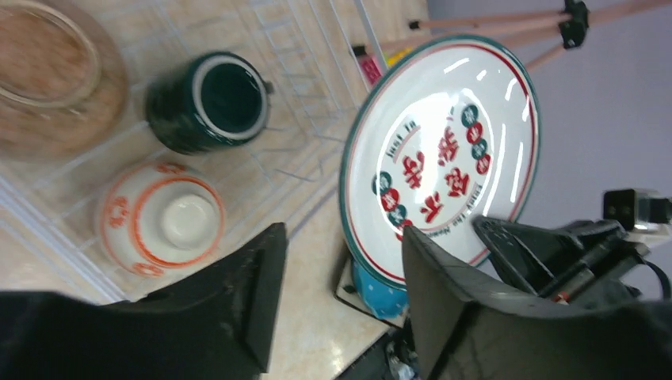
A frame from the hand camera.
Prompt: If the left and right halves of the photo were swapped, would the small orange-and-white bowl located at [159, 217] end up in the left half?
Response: no

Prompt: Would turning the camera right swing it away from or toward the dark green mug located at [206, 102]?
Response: away from

